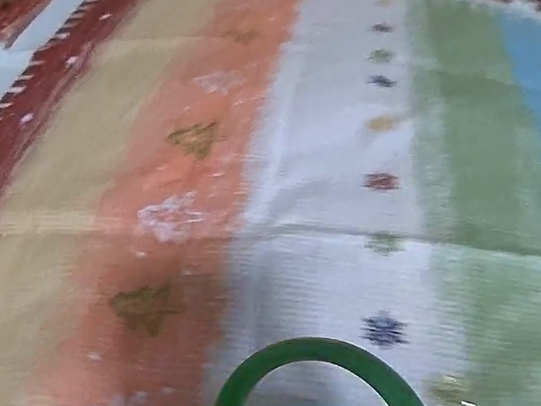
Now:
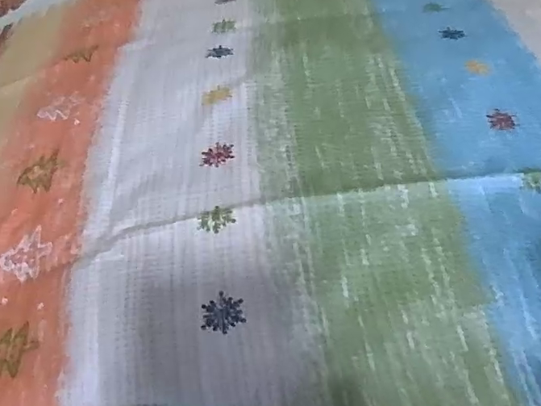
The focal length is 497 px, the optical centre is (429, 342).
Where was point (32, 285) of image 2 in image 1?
[177, 248]
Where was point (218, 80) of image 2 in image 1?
[381, 109]
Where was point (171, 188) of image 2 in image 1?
[338, 200]
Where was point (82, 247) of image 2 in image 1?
[240, 228]
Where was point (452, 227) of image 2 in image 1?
out of view
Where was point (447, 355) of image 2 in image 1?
out of view
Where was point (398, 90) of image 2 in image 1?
[540, 169]
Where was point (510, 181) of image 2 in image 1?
out of view
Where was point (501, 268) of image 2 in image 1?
out of view
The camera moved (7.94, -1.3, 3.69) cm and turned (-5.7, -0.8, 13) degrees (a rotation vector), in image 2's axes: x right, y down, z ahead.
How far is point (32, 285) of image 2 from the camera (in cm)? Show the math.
Match in image 1: (177, 248)
Lens distortion: too large to triangulate
Estimated depth ≈ 22.0 cm
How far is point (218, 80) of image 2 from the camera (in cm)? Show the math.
Match in image 1: (381, 109)
Lens distortion: too large to triangulate
Estimated depth ≈ 30.7 cm
